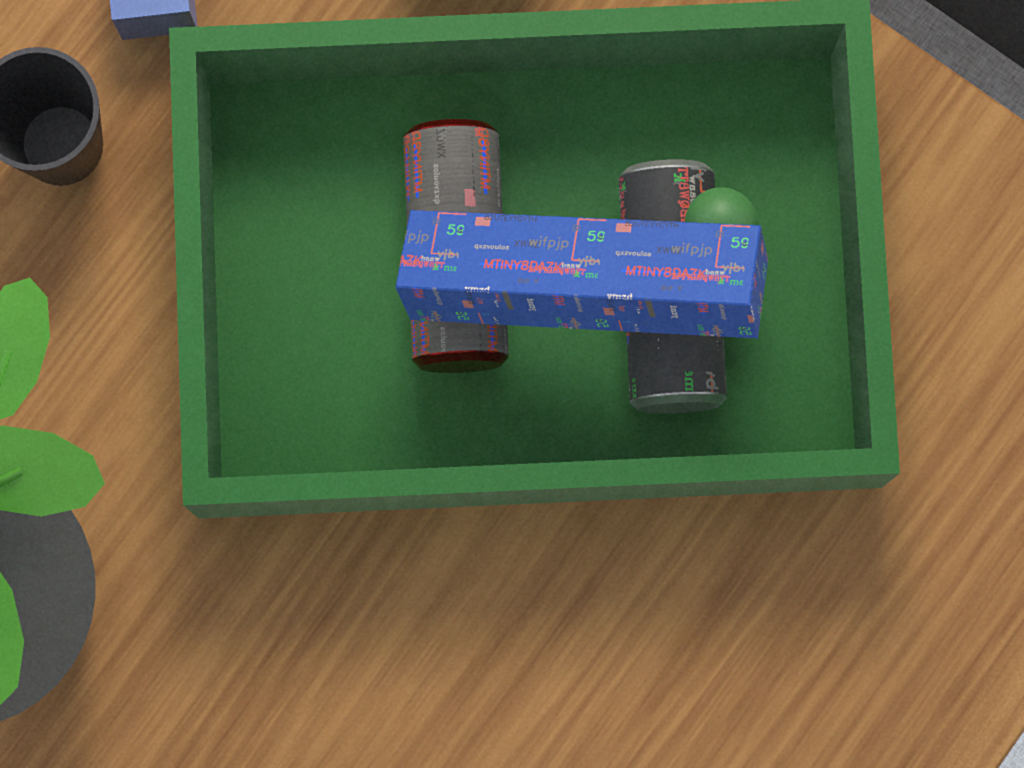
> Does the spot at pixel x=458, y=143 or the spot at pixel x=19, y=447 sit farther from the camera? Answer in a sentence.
I think the spot at pixel x=458, y=143.
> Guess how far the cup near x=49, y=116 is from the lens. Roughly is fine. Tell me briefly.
Roughly 1.6 metres.
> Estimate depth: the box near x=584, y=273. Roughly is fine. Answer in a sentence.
Its depth is about 1.5 metres.
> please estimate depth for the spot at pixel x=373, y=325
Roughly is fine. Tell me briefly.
Maybe 1.6 metres.
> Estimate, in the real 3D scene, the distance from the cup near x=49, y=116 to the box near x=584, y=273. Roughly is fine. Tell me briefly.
~0.3 metres
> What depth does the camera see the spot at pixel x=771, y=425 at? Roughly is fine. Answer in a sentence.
I'd estimate 1.6 metres.
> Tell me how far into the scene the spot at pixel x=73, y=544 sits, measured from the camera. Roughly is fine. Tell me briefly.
Somewhere near 1.4 metres.
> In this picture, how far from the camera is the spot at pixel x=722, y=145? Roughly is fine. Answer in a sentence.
The depth is 1.6 metres.
